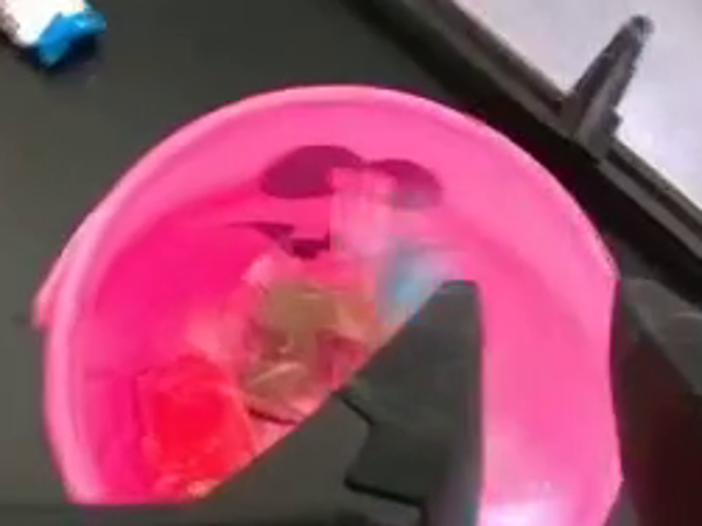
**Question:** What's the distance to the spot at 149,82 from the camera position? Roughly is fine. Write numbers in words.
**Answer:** thirty-seven centimetres

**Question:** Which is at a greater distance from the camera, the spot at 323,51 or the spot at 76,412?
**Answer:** the spot at 323,51

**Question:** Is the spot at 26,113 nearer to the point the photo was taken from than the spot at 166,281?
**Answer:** no

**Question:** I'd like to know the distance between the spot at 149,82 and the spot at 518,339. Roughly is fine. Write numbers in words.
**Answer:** nineteen centimetres

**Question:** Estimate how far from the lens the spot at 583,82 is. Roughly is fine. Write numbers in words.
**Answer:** thirty-eight centimetres

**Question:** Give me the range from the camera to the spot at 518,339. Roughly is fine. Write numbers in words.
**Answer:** twenty-seven centimetres

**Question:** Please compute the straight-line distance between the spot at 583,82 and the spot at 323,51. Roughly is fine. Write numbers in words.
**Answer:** eleven centimetres

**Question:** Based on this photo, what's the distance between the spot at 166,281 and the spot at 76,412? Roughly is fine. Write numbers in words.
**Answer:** seven centimetres

